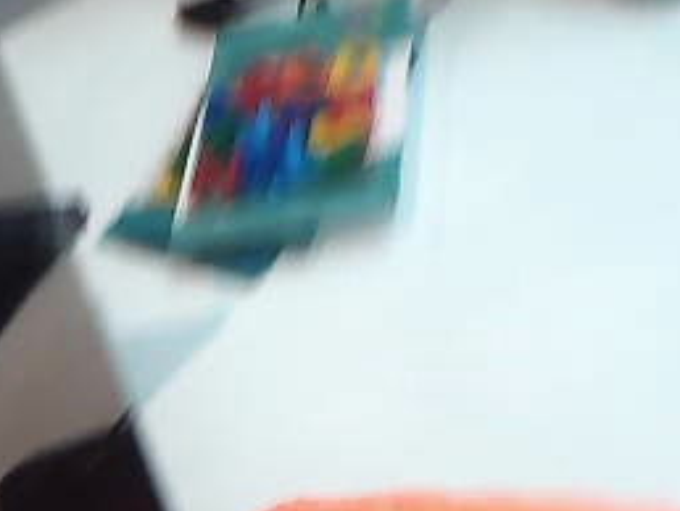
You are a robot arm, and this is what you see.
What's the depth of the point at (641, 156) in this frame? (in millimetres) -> Around 598mm
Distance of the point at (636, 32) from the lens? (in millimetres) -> Around 661mm
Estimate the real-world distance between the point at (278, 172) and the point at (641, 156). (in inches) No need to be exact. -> Around 7in
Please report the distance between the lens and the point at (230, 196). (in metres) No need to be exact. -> Around 0.64m
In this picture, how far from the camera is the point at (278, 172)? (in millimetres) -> Around 639mm
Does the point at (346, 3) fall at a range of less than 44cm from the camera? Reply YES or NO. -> NO
